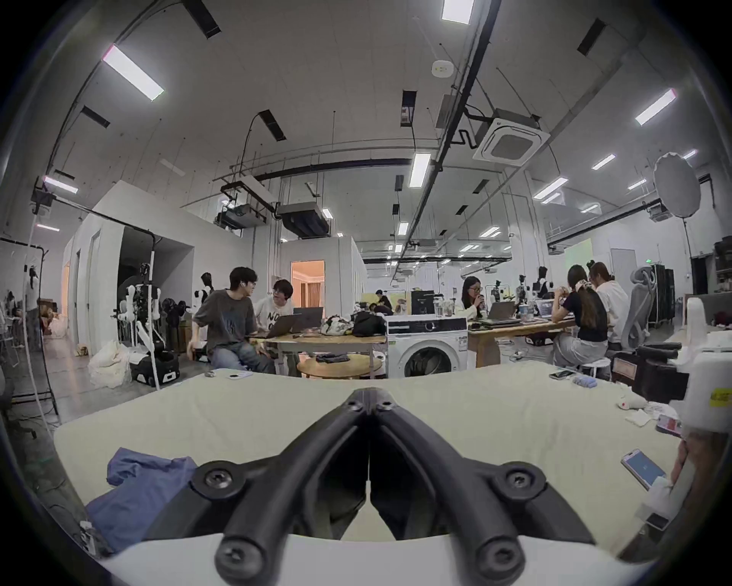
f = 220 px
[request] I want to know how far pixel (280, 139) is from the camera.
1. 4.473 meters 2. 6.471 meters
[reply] 1.
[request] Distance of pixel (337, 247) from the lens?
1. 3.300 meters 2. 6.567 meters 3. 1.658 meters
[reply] 2.
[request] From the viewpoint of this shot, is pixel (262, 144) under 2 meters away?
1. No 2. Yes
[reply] 1.
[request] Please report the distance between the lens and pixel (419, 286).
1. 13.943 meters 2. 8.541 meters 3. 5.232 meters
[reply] 2.
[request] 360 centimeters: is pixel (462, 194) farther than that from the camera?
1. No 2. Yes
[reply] 2.
